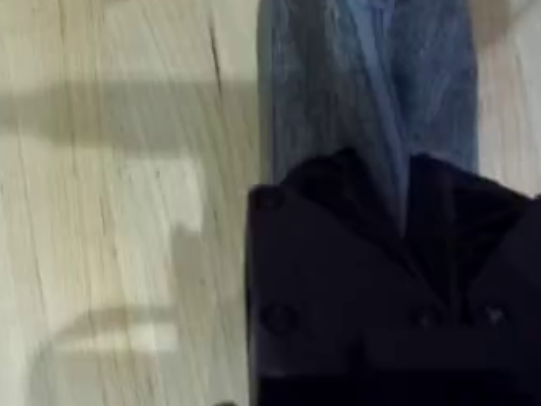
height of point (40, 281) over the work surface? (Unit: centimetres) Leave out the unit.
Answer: 0.0
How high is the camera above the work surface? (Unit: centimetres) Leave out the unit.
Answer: 26.5
